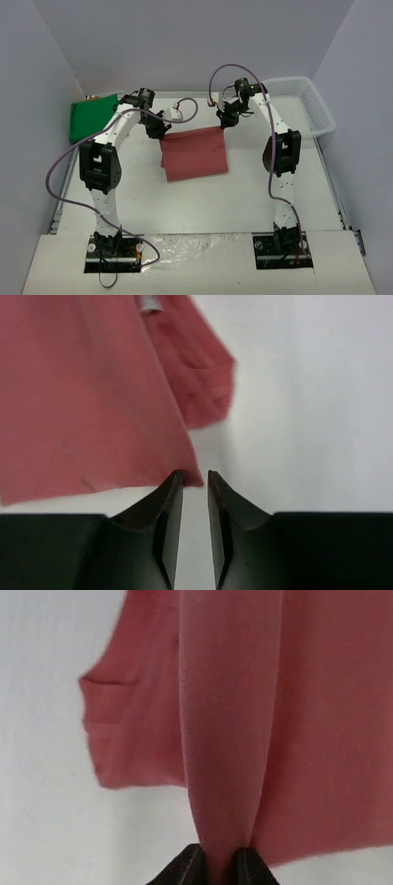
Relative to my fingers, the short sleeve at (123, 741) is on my left.
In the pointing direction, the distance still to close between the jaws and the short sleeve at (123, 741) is 2.9 inches.
